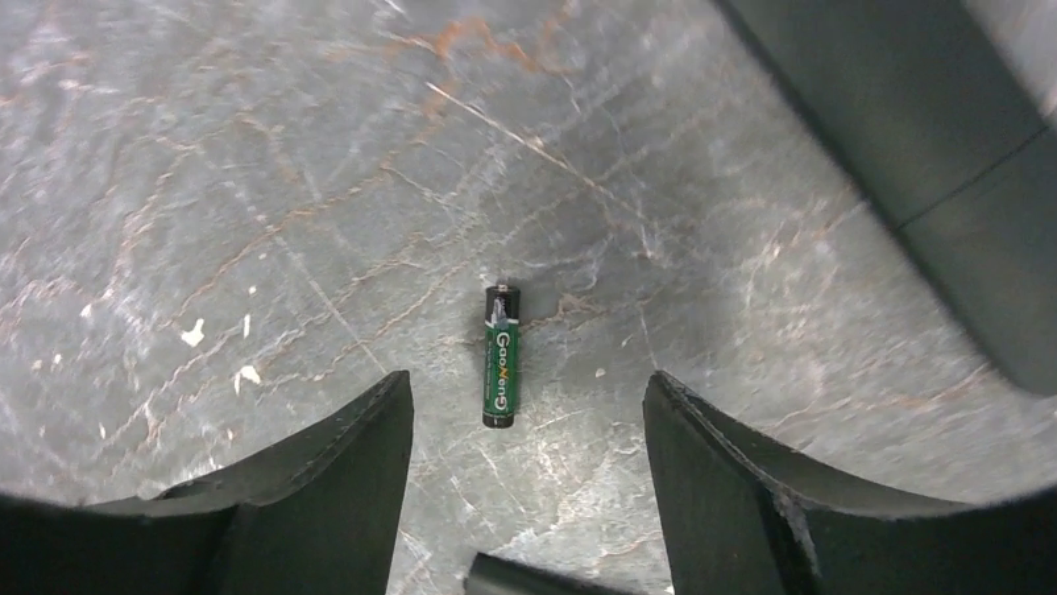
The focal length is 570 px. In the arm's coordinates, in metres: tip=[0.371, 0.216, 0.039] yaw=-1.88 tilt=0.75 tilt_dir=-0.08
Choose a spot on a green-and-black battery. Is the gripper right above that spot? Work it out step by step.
Green-and-black battery: at (502, 356)
Going straight down, the gripper lands at: (547, 359)
Gap right in the image ≈ -0.012 m
Gap up in the image ≈ 0.001 m
Image right, in the arm's axes = (cos(yaw), sin(yaw)) = (cos(-1.88), sin(-1.88)) = (-0.304, -0.953)
Image up, in the arm's axes = (-sin(yaw), cos(yaw)) = (0.953, -0.304)
Move = gap right · image right + gap up · image up = -0.012 · (-0.304, -0.953) + 0.001 · (0.953, -0.304) = (0.005, 0.011) m
Target = tip + move = (0.371, 0.216) + (0.005, 0.011) = (0.376, 0.227) m
Length of the move = √(0.005² + 0.011²) = 0.012 m
Lined up (within 0.02 m)? 0.012 < 0.02, so yes
